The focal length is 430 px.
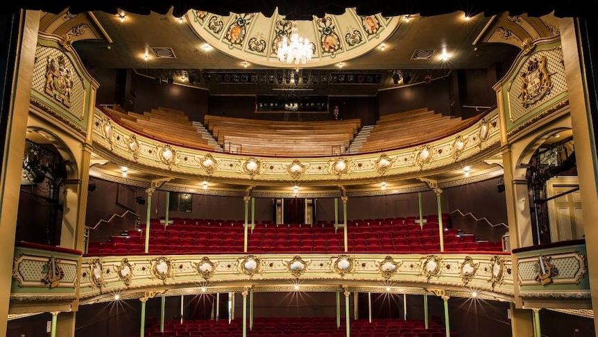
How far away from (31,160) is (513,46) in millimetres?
11862

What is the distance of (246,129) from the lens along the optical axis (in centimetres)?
1702

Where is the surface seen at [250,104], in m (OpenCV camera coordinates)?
(-2.10, -2.75, 18.38)

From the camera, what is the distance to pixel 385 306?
14.9 metres

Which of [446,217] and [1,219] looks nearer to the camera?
[1,219]

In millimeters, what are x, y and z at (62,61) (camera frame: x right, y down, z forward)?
(-4118, -1857, 7422)

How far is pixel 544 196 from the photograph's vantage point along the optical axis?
861 cm

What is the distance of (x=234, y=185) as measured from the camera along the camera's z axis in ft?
44.3

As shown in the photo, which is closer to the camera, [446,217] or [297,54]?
[297,54]

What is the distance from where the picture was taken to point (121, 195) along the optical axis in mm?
13438

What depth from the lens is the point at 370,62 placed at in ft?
43.8

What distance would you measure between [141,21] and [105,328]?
841 cm

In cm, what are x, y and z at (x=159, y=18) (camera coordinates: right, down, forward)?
(-349, -374, 1065)

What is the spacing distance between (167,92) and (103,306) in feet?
28.5

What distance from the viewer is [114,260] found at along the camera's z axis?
30.6 ft

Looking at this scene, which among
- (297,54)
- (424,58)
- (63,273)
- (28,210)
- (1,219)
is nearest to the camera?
(1,219)

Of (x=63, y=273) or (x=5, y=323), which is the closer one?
(x=5, y=323)

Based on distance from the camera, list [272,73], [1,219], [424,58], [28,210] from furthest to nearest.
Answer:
[272,73]
[424,58]
[28,210]
[1,219]

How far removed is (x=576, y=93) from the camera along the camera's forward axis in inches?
199

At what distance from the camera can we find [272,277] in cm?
1191

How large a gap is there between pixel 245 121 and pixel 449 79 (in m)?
8.09

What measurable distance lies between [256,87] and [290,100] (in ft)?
5.34

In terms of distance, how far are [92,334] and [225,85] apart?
33.4ft
